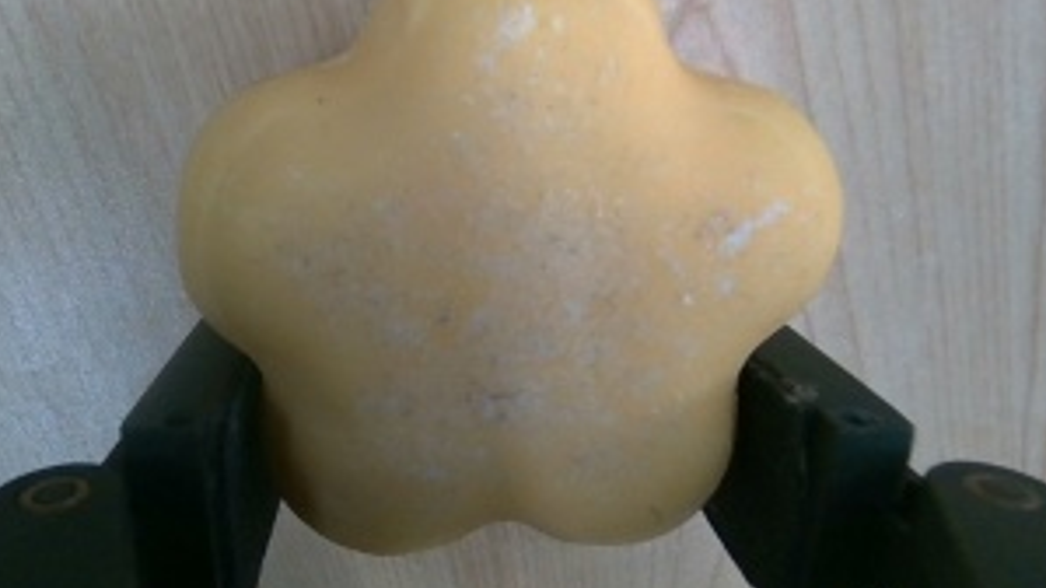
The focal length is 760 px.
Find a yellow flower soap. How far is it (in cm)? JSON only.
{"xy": [505, 239], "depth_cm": 6.6}
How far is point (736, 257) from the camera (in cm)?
7.0
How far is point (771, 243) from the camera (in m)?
0.069
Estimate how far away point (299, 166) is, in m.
0.065
